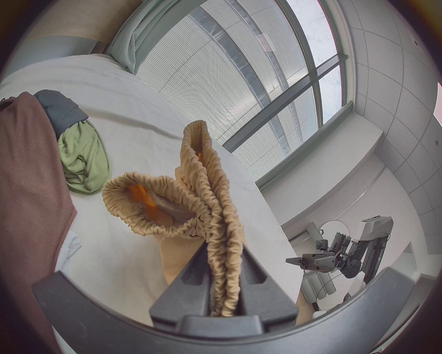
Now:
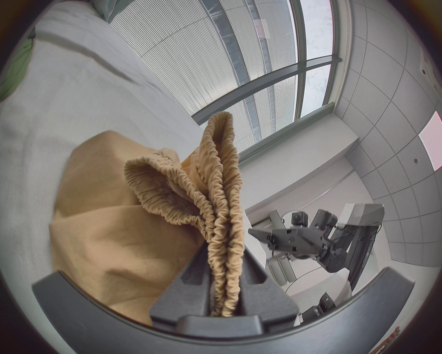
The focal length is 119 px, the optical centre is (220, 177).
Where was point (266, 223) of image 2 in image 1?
[304, 236]
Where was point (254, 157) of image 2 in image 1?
[286, 172]
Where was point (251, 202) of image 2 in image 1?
[287, 218]
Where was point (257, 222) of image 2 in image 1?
[294, 236]
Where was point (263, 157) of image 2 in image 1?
[294, 170]
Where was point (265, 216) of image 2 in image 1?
[302, 229]
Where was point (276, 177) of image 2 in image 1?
[310, 189]
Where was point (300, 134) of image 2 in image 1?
[327, 141]
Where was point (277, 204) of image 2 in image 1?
[313, 215]
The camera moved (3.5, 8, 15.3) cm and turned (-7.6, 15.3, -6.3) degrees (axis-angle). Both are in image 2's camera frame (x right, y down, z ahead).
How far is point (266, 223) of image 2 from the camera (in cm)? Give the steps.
Same point in image 1: (304, 236)
Lens distortion: too large to triangulate
Depth by eye ~ 219.4 cm
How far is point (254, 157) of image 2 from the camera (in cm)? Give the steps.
Same point in image 1: (286, 172)
Lens distortion: too large to triangulate
Depth by eye ~ 203.9 cm
